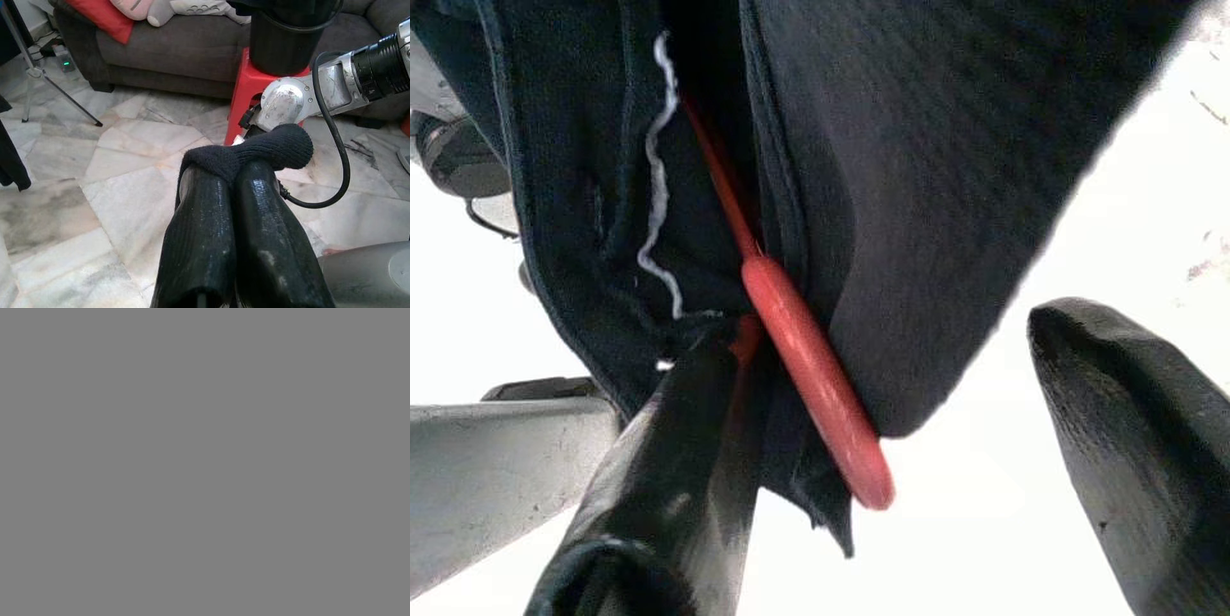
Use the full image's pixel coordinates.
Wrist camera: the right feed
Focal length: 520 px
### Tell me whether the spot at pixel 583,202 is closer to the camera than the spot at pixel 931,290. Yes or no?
no

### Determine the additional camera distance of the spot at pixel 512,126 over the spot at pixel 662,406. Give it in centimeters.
2.6cm

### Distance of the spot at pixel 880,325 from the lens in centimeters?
7.7cm

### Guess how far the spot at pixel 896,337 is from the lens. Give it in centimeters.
7.6cm

